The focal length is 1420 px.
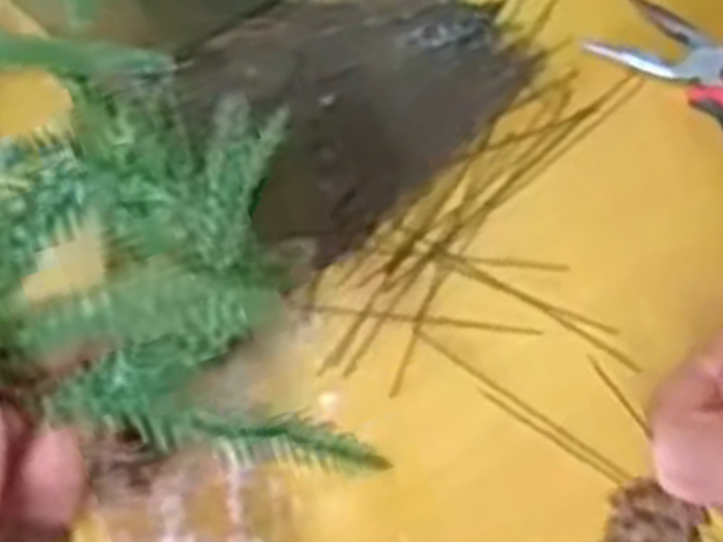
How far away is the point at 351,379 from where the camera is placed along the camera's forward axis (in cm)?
46.3

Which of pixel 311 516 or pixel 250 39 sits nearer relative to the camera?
pixel 311 516

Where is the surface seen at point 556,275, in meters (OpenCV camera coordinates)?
(0.064, 0.001, 0.465)

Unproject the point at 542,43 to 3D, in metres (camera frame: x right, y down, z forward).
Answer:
(0.064, -0.081, 0.496)

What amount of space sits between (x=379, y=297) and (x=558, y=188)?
70 mm

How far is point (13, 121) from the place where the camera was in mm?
506

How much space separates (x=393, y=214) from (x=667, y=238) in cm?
9.3

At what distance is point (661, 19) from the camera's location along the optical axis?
0.489m

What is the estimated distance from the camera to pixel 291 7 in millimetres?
520

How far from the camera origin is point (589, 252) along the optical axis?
46.5 cm

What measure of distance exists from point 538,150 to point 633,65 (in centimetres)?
4.5

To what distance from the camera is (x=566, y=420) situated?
1.471 ft

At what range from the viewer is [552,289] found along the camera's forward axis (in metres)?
0.464

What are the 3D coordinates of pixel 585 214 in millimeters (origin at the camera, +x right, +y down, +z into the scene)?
(75, -19, 471)

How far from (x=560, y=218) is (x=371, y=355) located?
0.077 meters

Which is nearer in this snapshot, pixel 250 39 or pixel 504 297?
pixel 504 297

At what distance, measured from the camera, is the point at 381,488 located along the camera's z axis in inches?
17.71

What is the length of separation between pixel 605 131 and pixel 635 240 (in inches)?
1.65

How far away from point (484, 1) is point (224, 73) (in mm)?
95

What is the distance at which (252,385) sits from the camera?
0.466 metres
